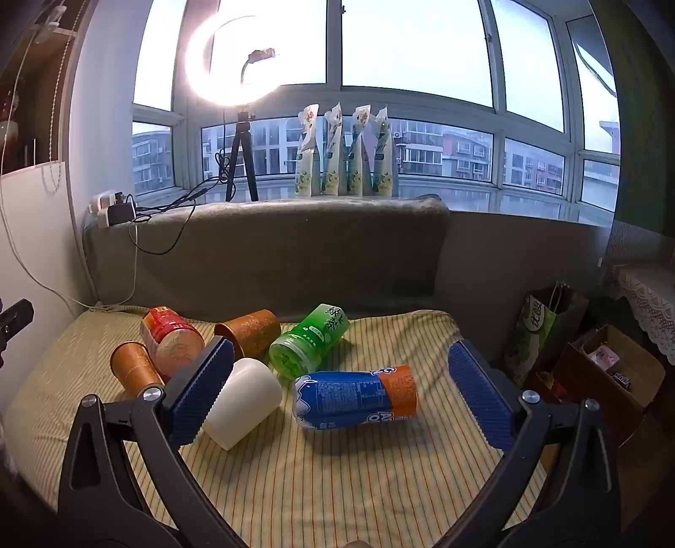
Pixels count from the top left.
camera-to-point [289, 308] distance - 47.2 centimeters
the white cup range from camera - 21.3 centimeters
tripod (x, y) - [244, 132]
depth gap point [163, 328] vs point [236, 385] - 5.1 centimeters
